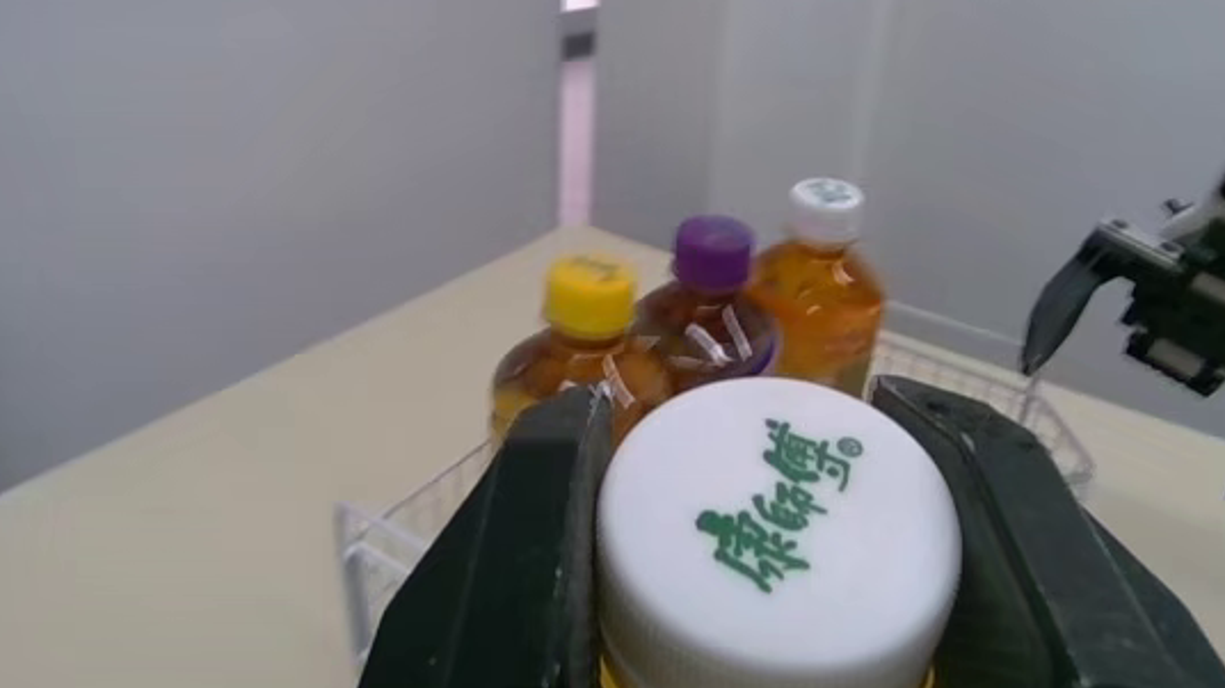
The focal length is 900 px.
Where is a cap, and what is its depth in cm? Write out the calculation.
Pixel: (780, 568)
Edges: (599, 580), (956, 580)
Size in pixels = 956 - 599 = 357 px
True size ≈ 2.9 cm
Depth = focal length × true size / size in pixels = 900 × 2.9 / 357 = 7.3 cm
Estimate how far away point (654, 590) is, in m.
0.072
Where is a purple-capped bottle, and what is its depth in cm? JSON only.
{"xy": [714, 334], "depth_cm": 33.7}
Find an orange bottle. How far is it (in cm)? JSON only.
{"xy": [814, 284], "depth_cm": 37.3}
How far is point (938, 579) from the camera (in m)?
0.073
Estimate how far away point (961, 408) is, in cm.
8.7
